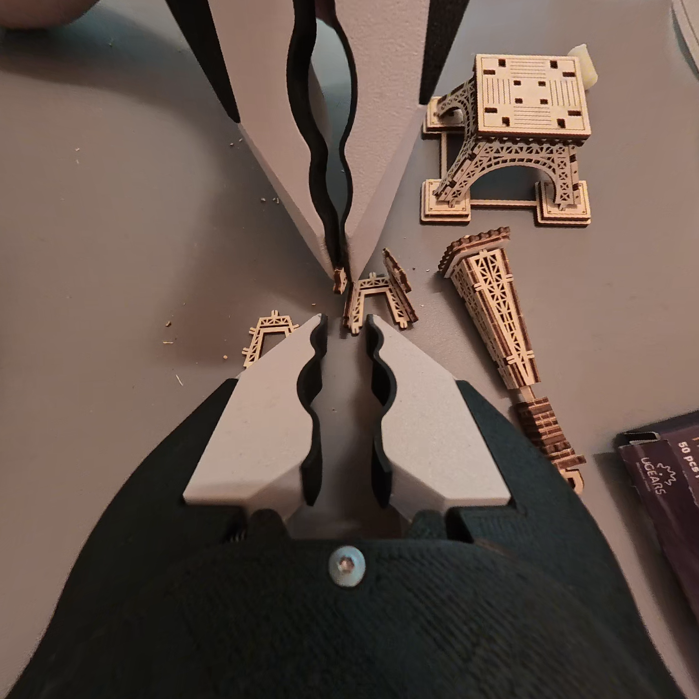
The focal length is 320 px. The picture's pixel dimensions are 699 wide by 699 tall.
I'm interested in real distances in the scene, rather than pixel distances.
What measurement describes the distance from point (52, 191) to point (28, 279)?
0.059 meters

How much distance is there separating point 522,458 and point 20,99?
361mm

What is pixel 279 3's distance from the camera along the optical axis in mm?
83

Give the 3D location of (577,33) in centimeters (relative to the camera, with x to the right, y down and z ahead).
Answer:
(14.3, -19.8, 19.7)

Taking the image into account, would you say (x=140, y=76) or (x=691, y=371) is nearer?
(x=691, y=371)

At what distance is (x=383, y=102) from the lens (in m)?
0.091

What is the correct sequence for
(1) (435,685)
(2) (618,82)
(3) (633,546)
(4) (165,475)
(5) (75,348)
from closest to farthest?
1. (1) (435,685)
2. (4) (165,475)
3. (3) (633,546)
4. (5) (75,348)
5. (2) (618,82)

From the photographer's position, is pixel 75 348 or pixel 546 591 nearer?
pixel 546 591

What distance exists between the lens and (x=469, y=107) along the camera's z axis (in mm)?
153

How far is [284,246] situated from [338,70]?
132 millimetres

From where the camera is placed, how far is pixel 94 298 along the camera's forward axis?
169mm

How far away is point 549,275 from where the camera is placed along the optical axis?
0.513 ft

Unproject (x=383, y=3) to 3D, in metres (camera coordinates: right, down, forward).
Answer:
(0.009, -0.088, 0.079)

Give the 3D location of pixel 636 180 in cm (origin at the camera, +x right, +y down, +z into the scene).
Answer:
(15.1, -8.9, 16.7)

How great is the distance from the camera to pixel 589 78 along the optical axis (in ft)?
0.585

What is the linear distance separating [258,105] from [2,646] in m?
0.228

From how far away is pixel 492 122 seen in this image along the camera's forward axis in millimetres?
136

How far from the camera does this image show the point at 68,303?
16.9 cm

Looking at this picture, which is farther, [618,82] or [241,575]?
[618,82]

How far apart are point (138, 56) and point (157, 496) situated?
0.303m

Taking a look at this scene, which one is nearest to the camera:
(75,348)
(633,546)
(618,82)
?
(633,546)

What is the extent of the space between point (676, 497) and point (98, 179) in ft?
1.053

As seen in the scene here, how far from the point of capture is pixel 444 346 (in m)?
0.151
